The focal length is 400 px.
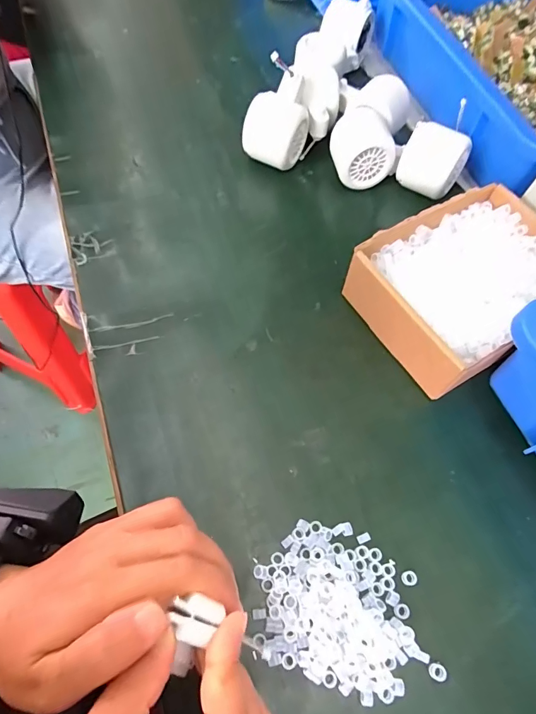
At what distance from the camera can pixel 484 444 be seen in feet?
1.050

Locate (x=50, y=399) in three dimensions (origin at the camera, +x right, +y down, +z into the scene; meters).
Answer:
(-0.590, 0.122, 1.074)

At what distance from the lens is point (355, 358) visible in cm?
35.6

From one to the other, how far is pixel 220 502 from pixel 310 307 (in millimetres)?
193

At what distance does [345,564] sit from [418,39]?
57.1cm

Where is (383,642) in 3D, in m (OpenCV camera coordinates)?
(0.071, 0.178, 0.234)

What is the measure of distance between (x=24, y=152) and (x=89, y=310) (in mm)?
441

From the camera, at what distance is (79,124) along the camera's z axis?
47.9 centimetres

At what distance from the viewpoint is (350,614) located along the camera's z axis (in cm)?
23.9

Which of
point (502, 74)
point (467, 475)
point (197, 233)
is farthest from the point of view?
point (502, 74)

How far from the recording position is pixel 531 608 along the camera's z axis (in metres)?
0.260

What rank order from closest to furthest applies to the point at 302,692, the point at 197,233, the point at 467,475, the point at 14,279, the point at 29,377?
1. the point at 302,692
2. the point at 467,475
3. the point at 197,233
4. the point at 14,279
5. the point at 29,377

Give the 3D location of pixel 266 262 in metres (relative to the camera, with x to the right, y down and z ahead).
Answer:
(-0.003, -0.085, 0.392)

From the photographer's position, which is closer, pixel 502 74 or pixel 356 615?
pixel 356 615

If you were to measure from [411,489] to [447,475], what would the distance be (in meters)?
0.032

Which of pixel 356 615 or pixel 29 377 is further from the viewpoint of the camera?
pixel 29 377

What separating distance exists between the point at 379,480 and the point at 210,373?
0.156 meters

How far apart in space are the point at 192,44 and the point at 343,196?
0.337m

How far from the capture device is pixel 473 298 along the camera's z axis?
35.0 cm

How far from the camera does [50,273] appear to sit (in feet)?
2.102

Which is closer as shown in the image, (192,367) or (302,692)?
(302,692)

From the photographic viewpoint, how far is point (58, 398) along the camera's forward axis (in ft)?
3.542

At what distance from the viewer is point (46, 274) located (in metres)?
0.641
